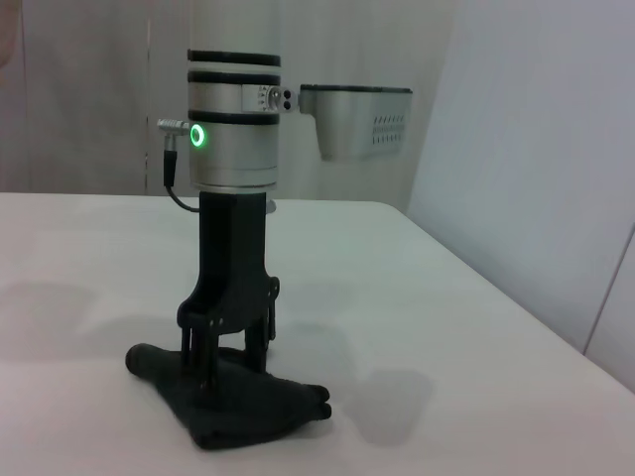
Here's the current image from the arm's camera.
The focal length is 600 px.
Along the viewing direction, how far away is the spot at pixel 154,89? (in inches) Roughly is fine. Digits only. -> 68
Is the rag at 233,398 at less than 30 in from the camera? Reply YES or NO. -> YES
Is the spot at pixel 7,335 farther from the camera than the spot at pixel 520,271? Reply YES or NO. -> NO
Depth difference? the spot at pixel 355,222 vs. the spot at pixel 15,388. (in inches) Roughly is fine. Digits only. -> 16
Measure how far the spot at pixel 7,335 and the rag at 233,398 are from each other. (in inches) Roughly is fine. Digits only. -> 8
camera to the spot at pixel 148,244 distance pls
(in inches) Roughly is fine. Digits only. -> 26
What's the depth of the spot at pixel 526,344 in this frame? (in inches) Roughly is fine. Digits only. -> 23
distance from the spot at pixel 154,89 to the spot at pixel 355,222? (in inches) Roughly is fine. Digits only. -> 44
